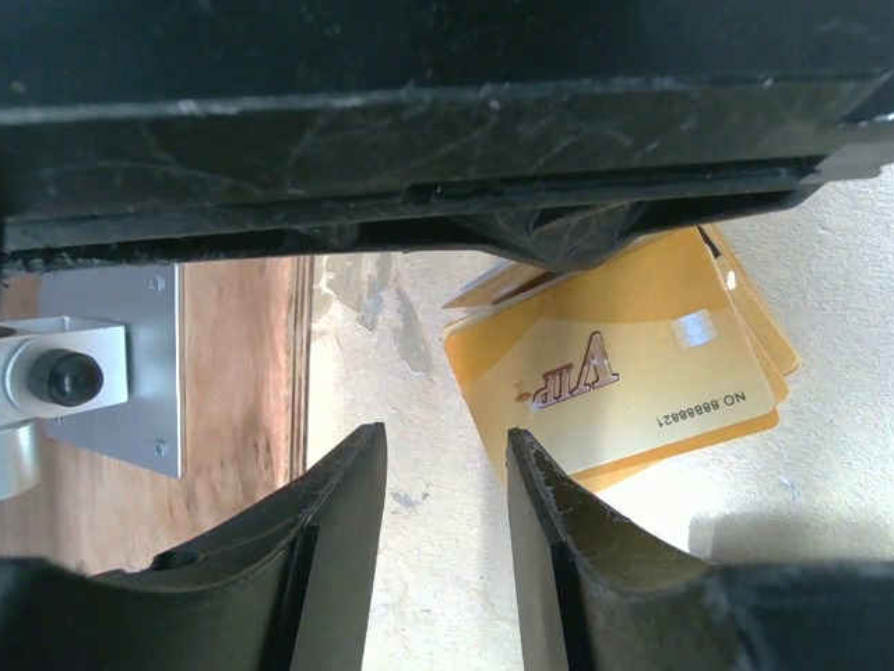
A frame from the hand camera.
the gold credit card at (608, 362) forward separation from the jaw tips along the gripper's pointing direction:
3.1 cm
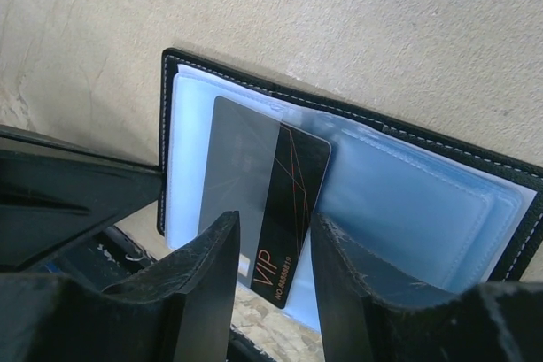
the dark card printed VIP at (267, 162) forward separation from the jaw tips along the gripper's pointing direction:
2.2 cm
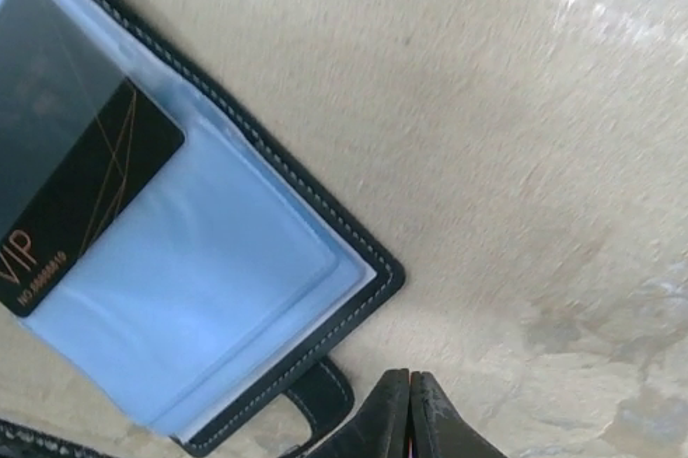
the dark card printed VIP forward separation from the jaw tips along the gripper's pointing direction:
5.9 cm
